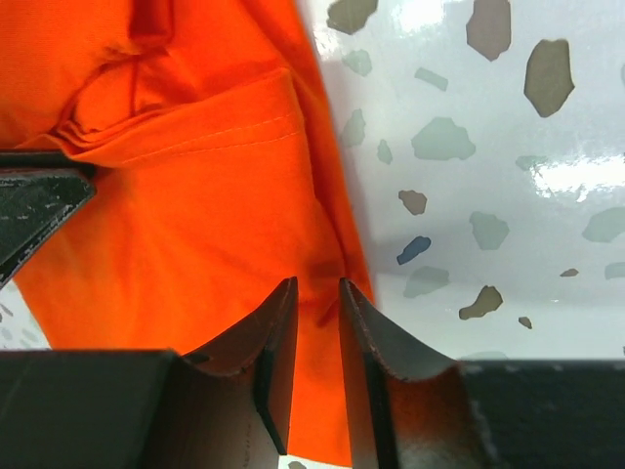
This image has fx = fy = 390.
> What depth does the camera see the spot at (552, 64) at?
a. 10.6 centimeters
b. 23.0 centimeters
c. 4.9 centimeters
a
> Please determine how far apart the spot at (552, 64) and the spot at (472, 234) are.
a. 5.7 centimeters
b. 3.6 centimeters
a
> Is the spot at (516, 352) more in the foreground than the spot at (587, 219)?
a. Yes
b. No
b
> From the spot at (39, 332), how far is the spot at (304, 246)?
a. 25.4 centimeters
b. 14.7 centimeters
a
